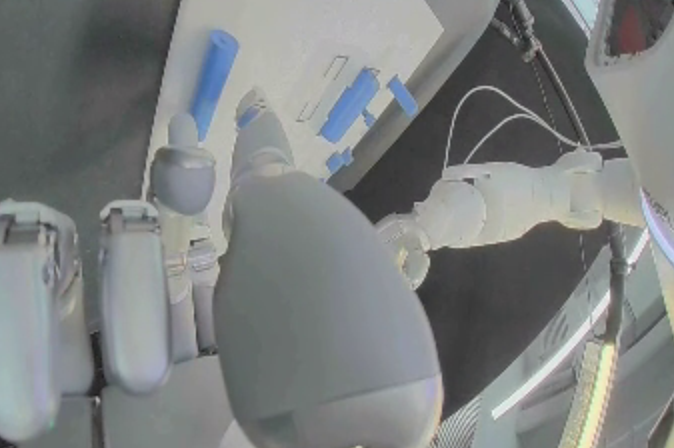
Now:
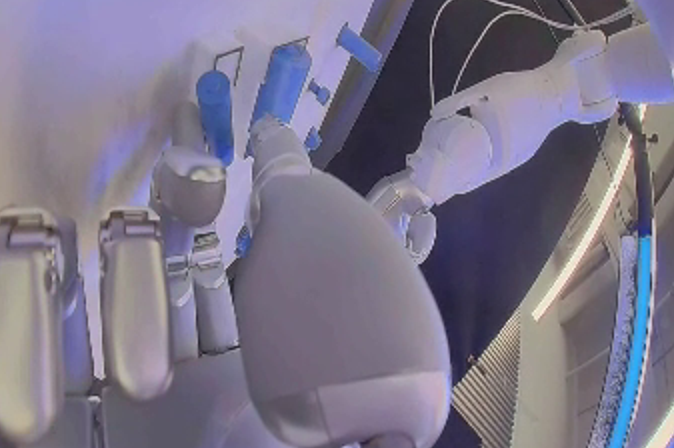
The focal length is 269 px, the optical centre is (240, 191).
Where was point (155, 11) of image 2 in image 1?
[323, 10]
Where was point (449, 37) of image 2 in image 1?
[469, 119]
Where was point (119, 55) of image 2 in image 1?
[300, 23]
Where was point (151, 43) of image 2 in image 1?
[313, 26]
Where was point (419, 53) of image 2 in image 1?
[442, 124]
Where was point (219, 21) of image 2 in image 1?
[342, 33]
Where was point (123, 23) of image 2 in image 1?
[310, 7]
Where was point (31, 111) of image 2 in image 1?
[255, 23]
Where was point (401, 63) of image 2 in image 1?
[424, 127]
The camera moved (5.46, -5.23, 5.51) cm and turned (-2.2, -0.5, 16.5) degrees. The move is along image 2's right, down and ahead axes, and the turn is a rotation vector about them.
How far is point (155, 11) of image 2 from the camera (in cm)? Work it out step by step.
In image 1: (323, 10)
Lens distortion: too large to triangulate
Depth ≈ 8.6 cm
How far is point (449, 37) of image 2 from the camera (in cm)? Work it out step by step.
In image 1: (469, 119)
Lens distortion: too large to triangulate
Depth ≈ 51.2 cm
